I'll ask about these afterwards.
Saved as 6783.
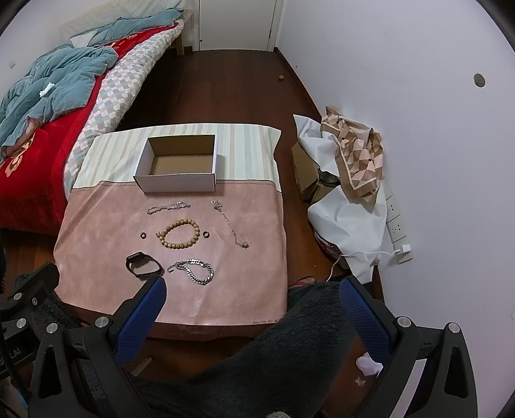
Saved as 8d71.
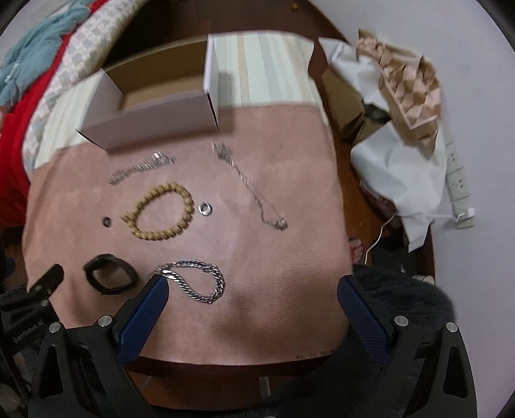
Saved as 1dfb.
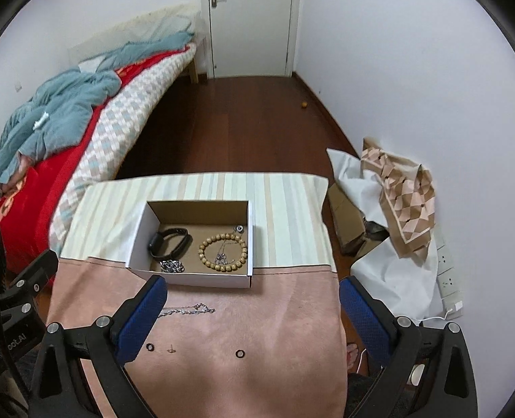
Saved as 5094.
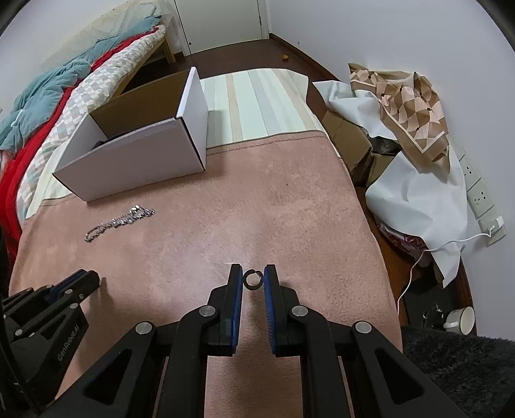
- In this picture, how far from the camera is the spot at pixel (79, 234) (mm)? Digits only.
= 187
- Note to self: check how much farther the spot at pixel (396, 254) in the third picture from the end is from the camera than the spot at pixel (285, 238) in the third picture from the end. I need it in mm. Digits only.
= 409
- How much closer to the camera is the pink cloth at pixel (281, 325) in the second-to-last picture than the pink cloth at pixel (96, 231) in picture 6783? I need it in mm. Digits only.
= 108
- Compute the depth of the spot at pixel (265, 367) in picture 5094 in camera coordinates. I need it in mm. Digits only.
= 116
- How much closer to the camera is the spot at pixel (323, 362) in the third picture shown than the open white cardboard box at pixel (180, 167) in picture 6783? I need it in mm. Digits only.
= 253
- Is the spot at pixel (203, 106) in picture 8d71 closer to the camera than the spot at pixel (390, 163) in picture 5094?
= yes
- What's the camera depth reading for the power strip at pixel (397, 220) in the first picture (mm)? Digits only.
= 709
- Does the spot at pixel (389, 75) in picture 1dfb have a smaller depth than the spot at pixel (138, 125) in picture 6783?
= yes
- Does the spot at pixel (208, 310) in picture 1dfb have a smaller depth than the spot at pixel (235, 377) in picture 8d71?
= no
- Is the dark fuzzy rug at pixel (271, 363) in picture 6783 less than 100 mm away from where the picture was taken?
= no
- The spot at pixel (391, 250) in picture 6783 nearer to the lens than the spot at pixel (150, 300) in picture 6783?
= no
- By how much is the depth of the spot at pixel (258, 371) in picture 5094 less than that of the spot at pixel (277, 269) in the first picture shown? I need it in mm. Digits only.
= 301
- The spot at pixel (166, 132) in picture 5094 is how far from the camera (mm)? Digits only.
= 155
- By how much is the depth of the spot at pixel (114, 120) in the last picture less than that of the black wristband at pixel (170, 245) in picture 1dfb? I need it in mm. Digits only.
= 108
